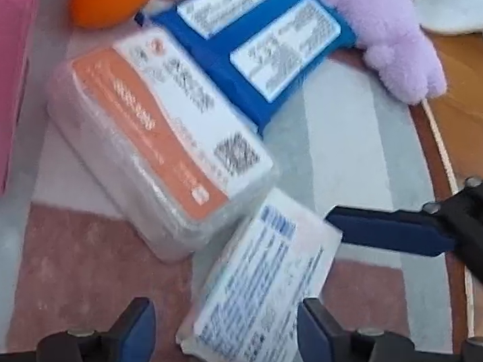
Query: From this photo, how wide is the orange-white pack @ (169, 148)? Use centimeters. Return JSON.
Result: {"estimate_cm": 6.2}
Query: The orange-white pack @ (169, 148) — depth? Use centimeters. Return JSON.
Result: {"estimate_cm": 18.6}
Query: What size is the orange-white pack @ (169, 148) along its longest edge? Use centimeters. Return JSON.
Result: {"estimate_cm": 8.7}
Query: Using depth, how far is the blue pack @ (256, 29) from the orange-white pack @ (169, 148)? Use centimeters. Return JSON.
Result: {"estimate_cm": 10.6}
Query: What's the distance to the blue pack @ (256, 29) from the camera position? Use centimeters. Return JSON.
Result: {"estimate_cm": 25.7}
